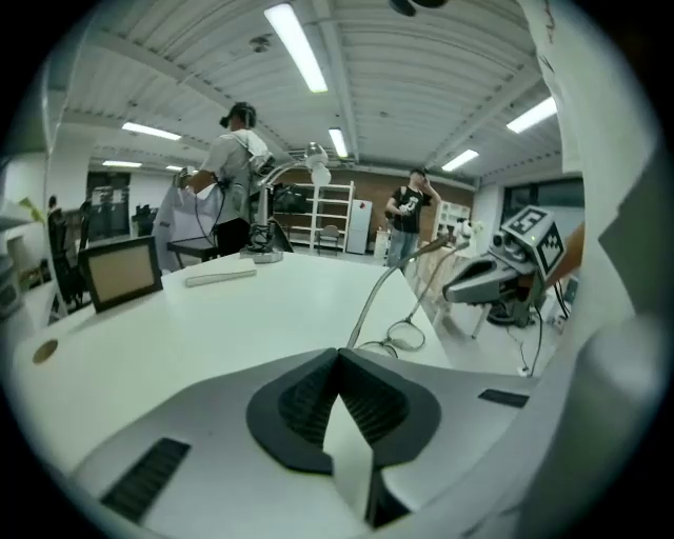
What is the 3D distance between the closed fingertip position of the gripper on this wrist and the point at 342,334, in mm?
117

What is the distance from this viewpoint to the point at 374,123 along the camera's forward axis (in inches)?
93.64

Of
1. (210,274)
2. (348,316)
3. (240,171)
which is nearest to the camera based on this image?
(348,316)

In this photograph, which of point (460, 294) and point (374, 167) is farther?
point (374, 167)

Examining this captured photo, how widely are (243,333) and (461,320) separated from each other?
2378 millimetres

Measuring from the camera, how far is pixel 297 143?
3564 millimetres

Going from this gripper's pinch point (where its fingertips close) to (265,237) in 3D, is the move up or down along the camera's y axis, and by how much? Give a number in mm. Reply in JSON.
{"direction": "up", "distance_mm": 149}

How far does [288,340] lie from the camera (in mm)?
193

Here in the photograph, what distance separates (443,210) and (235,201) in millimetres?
5051

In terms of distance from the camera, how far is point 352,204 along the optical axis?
13.534ft

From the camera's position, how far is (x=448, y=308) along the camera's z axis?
3.960 feet

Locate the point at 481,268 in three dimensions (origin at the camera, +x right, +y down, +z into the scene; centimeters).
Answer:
(23.1, 0.4, 20.0)

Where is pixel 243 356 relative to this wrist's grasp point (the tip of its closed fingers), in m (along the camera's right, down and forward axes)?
(-0.115, 0.052, 0.046)

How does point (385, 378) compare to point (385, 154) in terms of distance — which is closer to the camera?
point (385, 378)

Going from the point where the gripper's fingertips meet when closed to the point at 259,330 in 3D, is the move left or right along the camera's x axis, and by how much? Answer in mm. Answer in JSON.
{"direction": "left", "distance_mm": 115}

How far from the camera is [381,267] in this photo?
56.8 cm

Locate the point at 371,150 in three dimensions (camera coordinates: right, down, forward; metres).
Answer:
(0.912, -2.984, 3.494)

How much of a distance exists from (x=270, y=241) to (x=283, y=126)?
3807mm

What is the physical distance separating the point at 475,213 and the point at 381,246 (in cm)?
312.5

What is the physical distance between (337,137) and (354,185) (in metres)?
1.720

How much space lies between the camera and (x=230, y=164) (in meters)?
0.723

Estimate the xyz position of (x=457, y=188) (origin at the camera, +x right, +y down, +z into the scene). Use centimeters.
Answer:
(360.3, -229.0, 374.9)

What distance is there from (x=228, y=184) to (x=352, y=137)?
118.97 inches

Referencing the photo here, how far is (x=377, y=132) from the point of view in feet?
8.725

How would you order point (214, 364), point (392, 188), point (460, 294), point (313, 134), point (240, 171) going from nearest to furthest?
point (214, 364) → point (460, 294) → point (240, 171) → point (313, 134) → point (392, 188)

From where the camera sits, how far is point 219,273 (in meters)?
0.331

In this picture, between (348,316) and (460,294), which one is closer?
(460,294)
